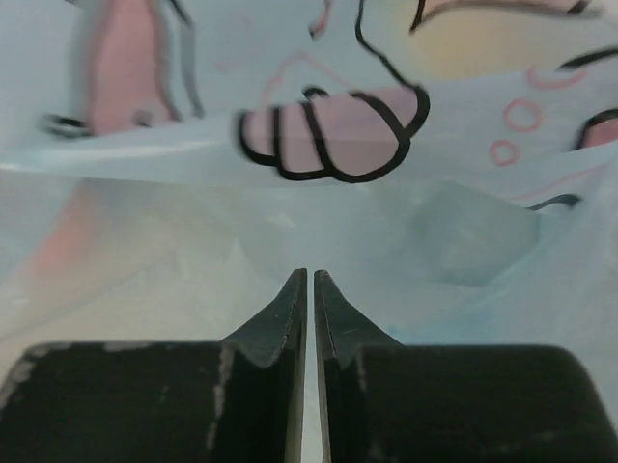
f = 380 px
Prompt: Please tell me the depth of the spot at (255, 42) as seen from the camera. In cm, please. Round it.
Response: 29cm, roughly.

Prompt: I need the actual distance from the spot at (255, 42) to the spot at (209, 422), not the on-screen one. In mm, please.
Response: Somewhere around 304mm.

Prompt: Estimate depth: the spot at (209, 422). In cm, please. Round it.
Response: Roughly 3cm.

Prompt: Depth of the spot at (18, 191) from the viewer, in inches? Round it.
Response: Close to 11in.

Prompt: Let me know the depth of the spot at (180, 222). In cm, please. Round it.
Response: It's 29cm away.

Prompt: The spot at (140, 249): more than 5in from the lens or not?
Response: yes

